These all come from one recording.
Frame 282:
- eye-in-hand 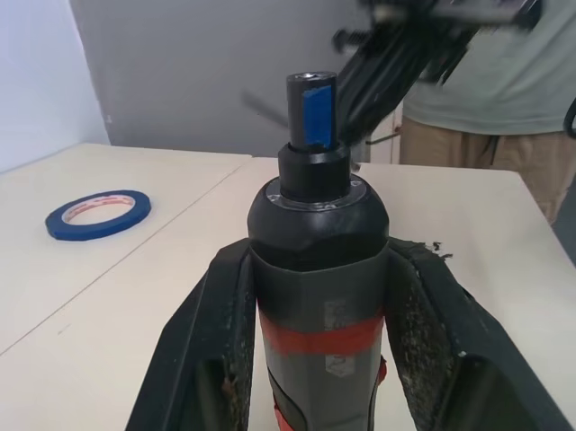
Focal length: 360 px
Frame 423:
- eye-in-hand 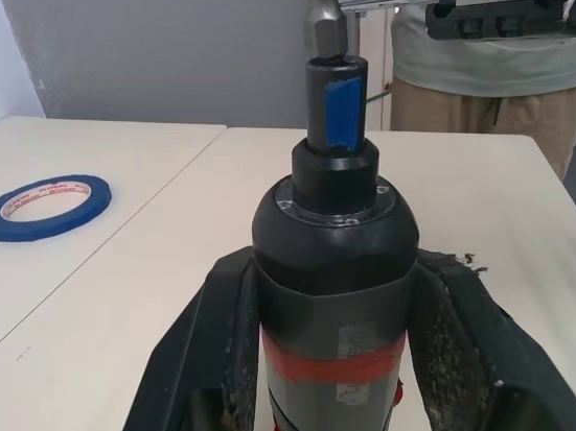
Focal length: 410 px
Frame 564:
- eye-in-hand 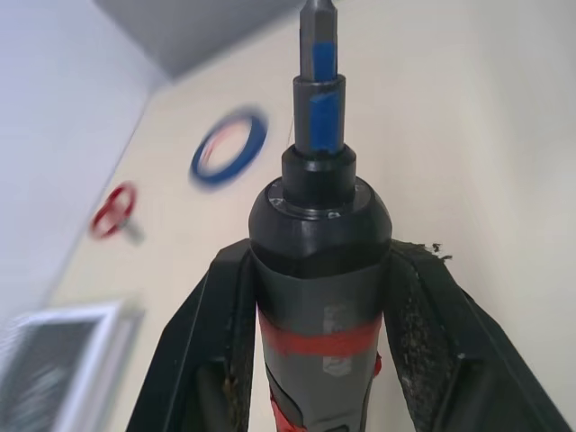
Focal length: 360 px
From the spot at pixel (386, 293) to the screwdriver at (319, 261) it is 2.3 centimeters.
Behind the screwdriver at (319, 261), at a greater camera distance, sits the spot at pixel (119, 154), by 61.9 centimeters.
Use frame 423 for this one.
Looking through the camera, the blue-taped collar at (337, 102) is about 6.9 centimeters away.
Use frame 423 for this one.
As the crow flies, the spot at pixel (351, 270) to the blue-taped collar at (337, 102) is 2.9 centimeters.
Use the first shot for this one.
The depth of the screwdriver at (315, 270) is 7.5 centimeters.
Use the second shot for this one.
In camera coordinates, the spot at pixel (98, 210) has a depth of 39.8 centimeters.
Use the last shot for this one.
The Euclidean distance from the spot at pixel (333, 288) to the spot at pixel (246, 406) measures 3.0 centimeters.
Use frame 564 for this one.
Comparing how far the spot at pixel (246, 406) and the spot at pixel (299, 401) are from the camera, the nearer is the spot at pixel (246, 406).
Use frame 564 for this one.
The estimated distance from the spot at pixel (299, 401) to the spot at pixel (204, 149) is 43.9 centimeters.
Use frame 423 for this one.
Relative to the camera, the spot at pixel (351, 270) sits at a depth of 7.3 centimeters.
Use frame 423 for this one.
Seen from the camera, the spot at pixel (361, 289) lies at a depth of 7.4 centimeters.
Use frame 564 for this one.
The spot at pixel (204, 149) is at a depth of 49.4 centimeters.
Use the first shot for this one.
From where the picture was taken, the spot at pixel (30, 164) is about 66.9 centimeters away.
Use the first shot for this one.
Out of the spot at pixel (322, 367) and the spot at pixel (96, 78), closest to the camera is the spot at pixel (322, 367).
